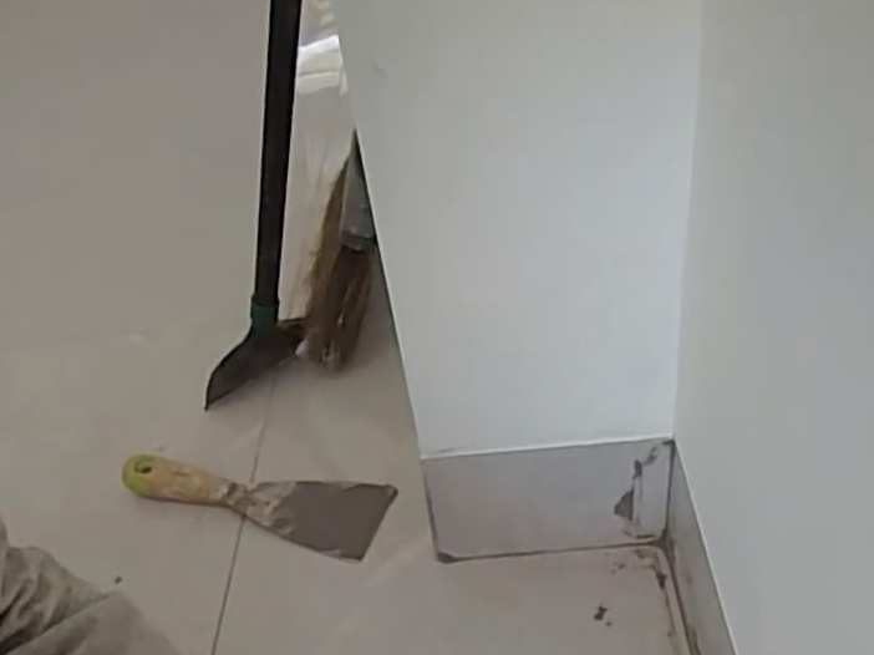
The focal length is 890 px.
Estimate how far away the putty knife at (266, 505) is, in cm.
65.7
